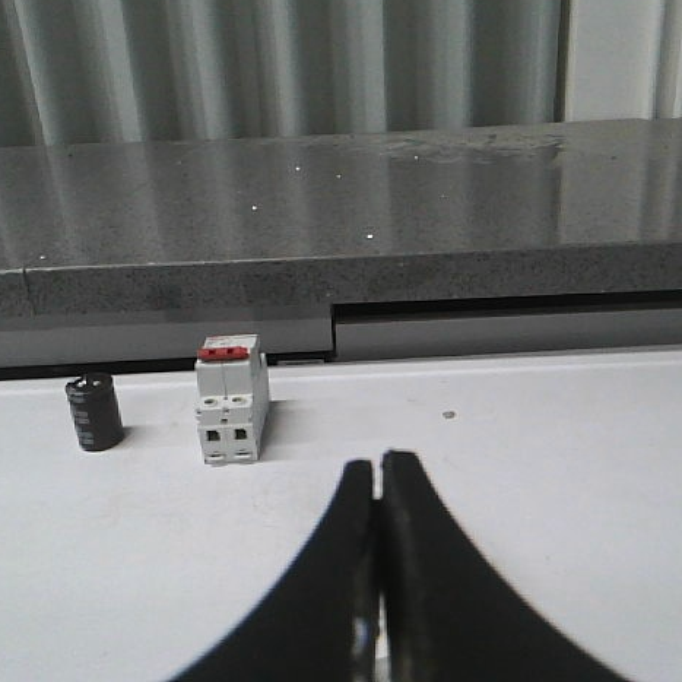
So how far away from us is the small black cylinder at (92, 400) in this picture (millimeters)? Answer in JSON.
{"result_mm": 476}

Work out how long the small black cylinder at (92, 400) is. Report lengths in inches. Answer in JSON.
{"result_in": 2}

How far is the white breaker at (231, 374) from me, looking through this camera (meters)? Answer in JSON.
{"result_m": 0.46}

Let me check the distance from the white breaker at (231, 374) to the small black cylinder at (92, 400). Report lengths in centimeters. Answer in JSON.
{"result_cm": 10}

